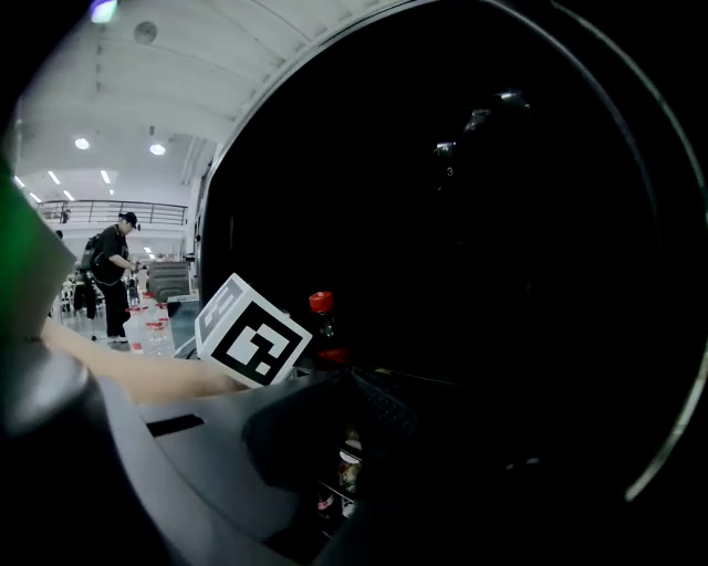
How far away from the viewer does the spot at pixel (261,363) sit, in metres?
About 0.114 metres
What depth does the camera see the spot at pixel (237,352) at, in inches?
About 4.1 inches
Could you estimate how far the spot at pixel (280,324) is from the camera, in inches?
About 5.1 inches
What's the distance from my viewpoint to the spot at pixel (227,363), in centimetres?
About 9.7 centimetres
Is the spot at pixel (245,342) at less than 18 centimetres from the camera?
Yes
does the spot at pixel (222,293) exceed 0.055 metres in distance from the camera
Yes
